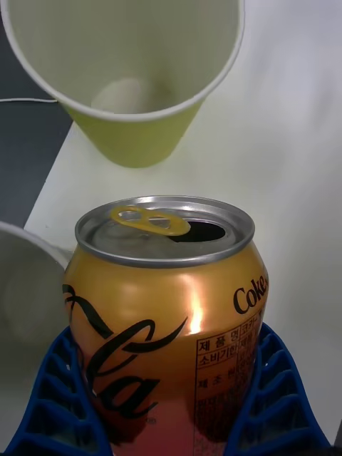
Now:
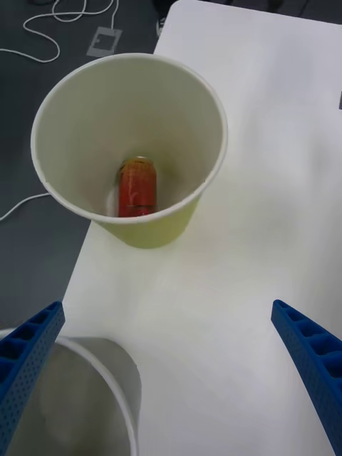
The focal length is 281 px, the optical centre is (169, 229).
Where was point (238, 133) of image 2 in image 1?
[246, 53]
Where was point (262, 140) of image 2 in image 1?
[271, 67]
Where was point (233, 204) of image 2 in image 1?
[227, 133]
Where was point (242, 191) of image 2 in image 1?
[239, 120]
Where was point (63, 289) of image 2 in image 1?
[34, 206]
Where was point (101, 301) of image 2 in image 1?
[75, 213]
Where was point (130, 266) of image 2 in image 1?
[109, 182]
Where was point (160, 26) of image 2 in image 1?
out of view
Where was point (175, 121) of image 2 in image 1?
[183, 13]
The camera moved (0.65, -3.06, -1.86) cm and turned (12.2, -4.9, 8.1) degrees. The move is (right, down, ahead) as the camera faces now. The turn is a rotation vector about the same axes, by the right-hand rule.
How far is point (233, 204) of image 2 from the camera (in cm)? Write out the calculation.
Match in image 1: (227, 133)
Lens distortion: small
With the camera's turn undone = (227, 133) rotated by (-12.2, 4.9, -8.1) degrees = (239, 186)
Shift in y = 186 − 204 = -18 px
Pixels from centre = 186 − 229 = -43 px
Depth = (focal length × move down − pixels from centre × move ahead) ÷ shift = (281 × (-3.06) − (-43) × (-1.86)) ÷ (-18) = (-859.86 − 79.98) ÷ (-18) = -939.84 ÷ (-18) = 52.2 cm
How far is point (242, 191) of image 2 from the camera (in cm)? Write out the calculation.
Match in image 1: (239, 120)
Lens distortion: small
With the camera's turn undone = (239, 120) rotated by (-12.2, 4.9, -8.1) degrees = (249, 173)
Shift in y = 173 − 191 = -18 px
Pixels from centre = 173 − 229 = -56 px
Depth = (focal length × move down − pixels from centre × move ahead) ÷ shift = (281 × (-3.06) − (-56) × (-1.86)) ÷ (-18) = (-859.86 − 104.16) ÷ (-18) = -964.02 ÷ (-18) = 53.6 cm
